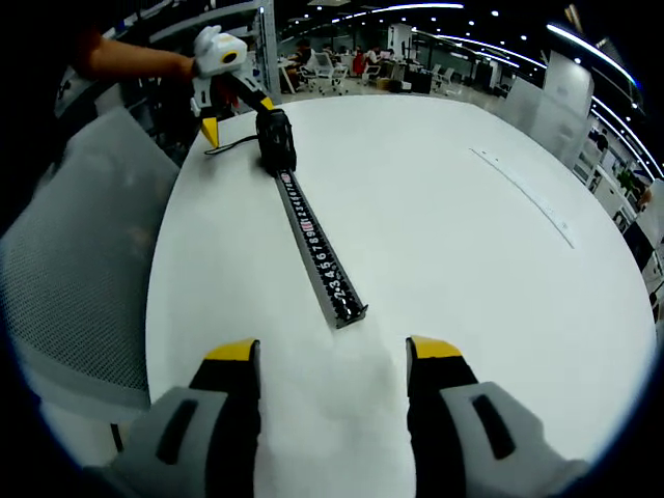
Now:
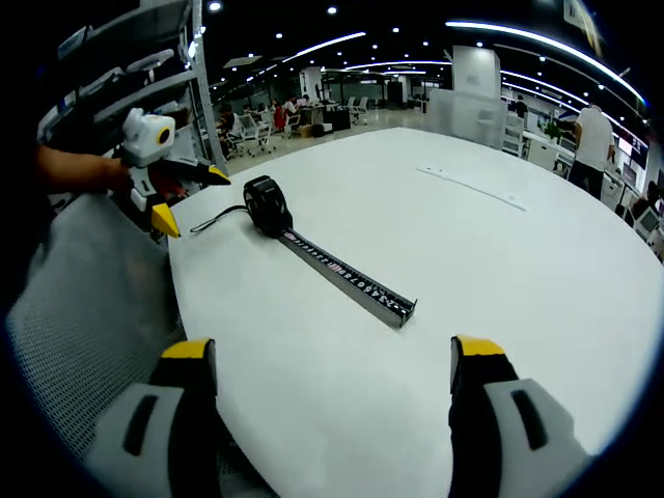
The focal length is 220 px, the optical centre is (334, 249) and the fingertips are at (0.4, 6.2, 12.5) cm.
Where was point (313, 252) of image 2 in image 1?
[297, 202]
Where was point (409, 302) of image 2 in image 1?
[360, 303]
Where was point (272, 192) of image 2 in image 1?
[277, 128]
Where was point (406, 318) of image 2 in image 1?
[349, 321]
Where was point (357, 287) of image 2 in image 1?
[314, 259]
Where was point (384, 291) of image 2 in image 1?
[341, 275]
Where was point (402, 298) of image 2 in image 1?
[355, 293]
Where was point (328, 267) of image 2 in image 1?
[300, 223]
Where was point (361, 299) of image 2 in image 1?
[313, 275]
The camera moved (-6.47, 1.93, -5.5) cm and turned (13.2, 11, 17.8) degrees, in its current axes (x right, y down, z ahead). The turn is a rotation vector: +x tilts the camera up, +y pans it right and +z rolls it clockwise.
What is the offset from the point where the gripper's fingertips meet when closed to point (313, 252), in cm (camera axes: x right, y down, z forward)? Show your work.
Same point in image 1: (297, 202)
Lens distortion: small
Corrected for the turn = (297, 202) rotated by (-13.2, -11, -17.8) degrees = (248, 272)
Shift in x = 248 - 313 = -65 px
Pixels from centre = 248 - 334 = -86 px
Depth = (focal length * move right - pixels from centre * move ahead) / shift = (220 * (-6.47) - (-86) * (-5.5)) / (-65) = (-1423.4 - 473) / (-65) = -1896.4 / (-65) = 29.2 cm
Right of the camera = (x - centre x) * depth / focal length = (313 - 334) * 29.2 / 220 = -2.8 cm
Down from the camera = (y - centre y) * depth / focal length = (252 - 249) * 29.2 / 220 = 0.4 cm
From the fingertips = (right, down, depth) - fingertips = (-2.8, 0.4, 29.2) - (0.4, 6.2, 12.5) = (-3.2, -5.8, 16.7) cm
Would the fingertips close on that exact spot? no
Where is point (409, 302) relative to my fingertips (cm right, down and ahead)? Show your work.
Same point in image 1: (360, 303)
Lens distortion: small
Corrected for the turn = (360, 303) rotated by (-13.2, -11, -17.8) degrees = (343, 354)
Shift in x = 343 - 409 = -66 px
Pixels from centre = 343 - 334 = 9 px
Depth = (focal length * move right - pixels from centre * move ahead) / shift = (220 * (-6.47) - 9 * (-5.5)) / (-66) = (-1423.4 - (-49.5)) / (-66) = -1373.9 / (-66) = 20.8 cm
Right of the camera ≈ 7.5 cm
Down from the camera ≈ 5.3 cm
From the fingertips = (right, down, depth) - fingertips = (7.5, 5.3, 20.8) - (0.4, 6.2, 12.5) = (7.1, -0.9, 8.3) cm
Would the fingertips close on that exact spot? no
